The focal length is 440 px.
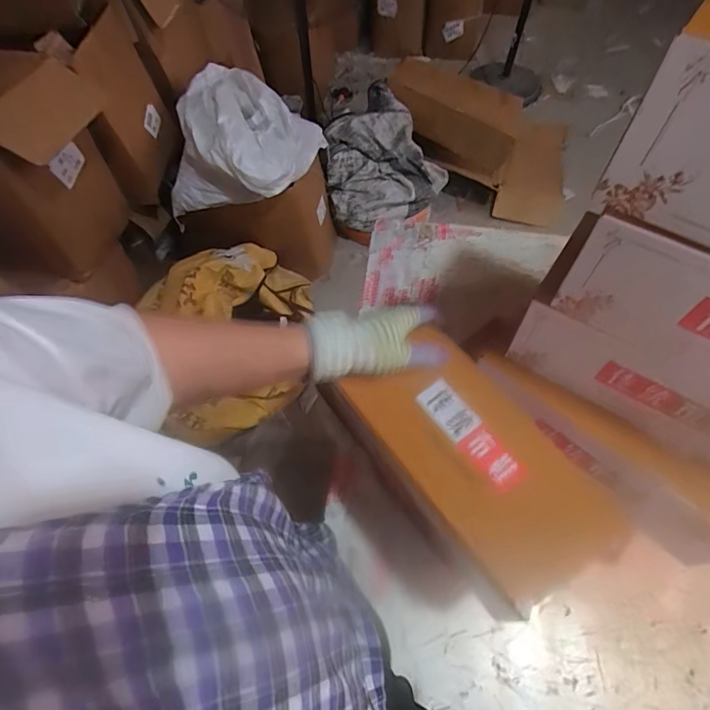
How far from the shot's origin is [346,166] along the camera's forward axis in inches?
69.53

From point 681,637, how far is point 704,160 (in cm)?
55.2

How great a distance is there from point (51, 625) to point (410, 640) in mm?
489

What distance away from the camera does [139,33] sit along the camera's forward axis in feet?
4.24

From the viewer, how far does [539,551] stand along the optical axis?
493 mm

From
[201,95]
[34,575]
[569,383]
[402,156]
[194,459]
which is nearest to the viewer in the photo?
[34,575]

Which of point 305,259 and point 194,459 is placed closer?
point 194,459

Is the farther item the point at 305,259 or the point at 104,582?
the point at 305,259

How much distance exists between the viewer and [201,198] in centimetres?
136.4

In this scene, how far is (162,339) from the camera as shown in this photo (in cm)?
39.2

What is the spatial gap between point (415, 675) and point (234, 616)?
420mm

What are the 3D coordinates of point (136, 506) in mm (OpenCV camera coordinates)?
(-100, 70, 203)

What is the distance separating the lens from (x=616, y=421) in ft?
1.50

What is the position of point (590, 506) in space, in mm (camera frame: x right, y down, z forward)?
(252, 162, 474)

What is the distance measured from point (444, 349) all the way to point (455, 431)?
93mm

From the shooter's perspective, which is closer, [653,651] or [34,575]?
[34,575]

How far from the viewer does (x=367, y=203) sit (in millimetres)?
1764

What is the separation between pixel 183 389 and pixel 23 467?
0.797 ft

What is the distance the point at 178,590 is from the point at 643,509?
451 millimetres

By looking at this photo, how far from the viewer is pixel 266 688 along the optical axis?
21.6 cm

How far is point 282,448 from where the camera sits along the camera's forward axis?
61.84 inches

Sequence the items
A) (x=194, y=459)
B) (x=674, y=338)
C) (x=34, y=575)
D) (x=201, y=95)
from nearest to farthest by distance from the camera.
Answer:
(x=34, y=575)
(x=194, y=459)
(x=674, y=338)
(x=201, y=95)

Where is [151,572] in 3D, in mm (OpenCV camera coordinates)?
(-92, 98, 199)
